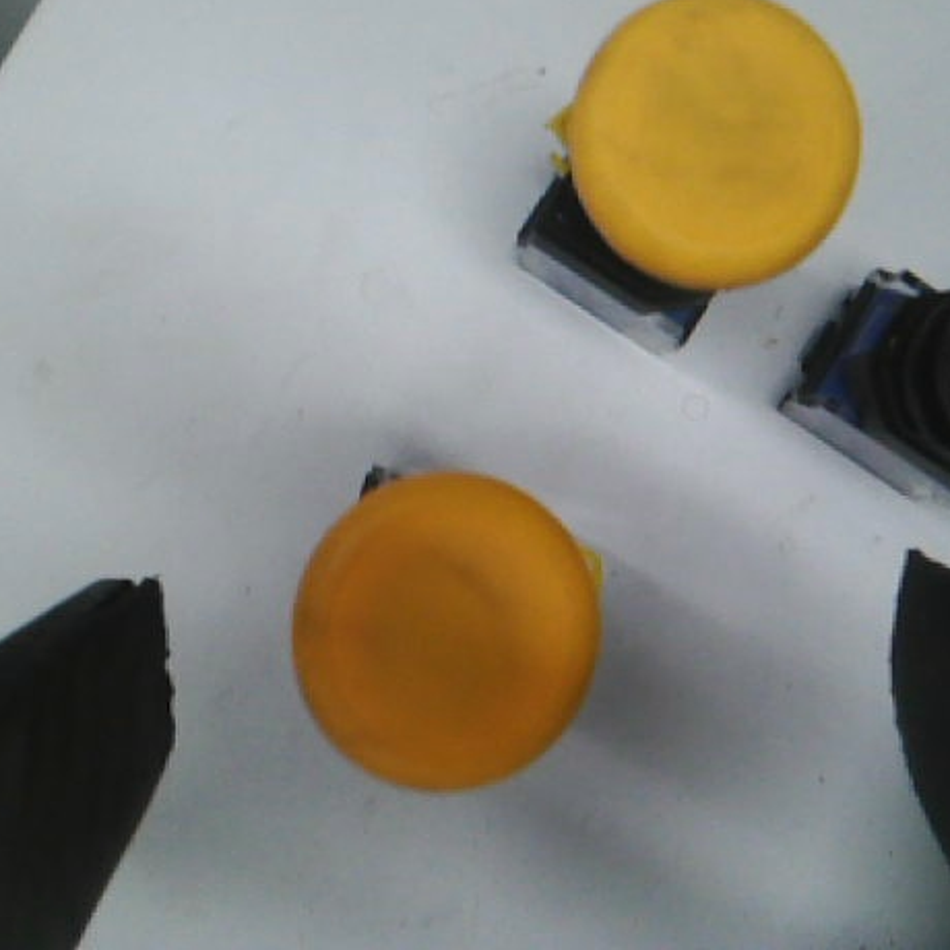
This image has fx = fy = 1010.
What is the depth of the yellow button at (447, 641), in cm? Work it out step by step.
Physical size: about 3.8 cm
Edge pixels: (447, 473), (447, 787)
Size in the image = 787 - 473 = 314 px
Distance = focal length * physical size / size in the image = 1010 * 3.8 / 314 = 12.2 cm
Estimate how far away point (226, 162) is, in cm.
19.9
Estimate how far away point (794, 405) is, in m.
0.199
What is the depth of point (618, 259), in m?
0.164
